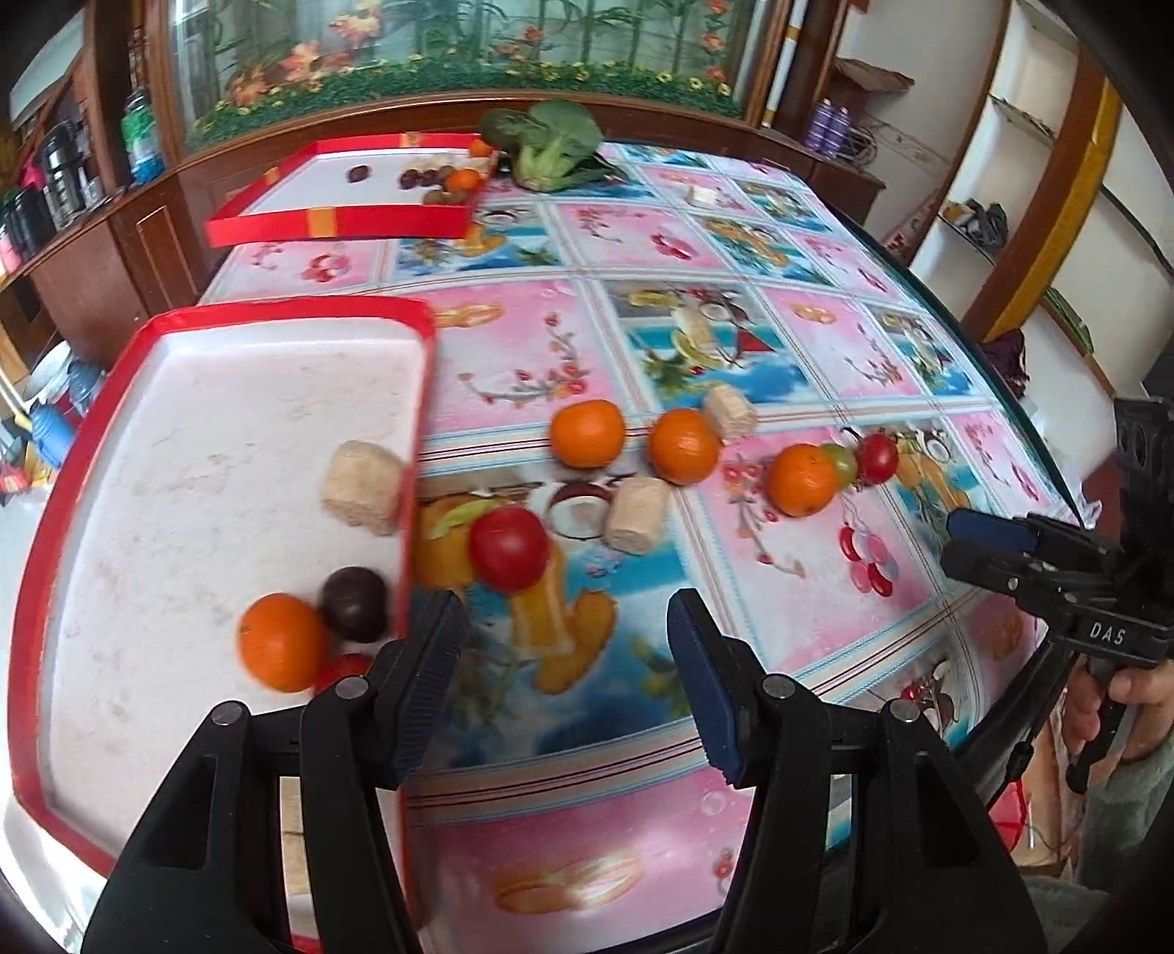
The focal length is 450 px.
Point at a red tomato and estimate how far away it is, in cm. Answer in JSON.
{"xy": [508, 549], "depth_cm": 15.9}
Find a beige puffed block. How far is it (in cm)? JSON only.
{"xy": [364, 486], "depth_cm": 15.5}
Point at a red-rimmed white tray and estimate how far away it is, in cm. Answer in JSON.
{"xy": [184, 412], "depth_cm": 18.6}
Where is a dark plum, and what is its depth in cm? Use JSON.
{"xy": [354, 604], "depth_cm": 14.0}
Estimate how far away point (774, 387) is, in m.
0.27
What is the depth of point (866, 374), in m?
0.29
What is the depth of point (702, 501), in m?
0.21
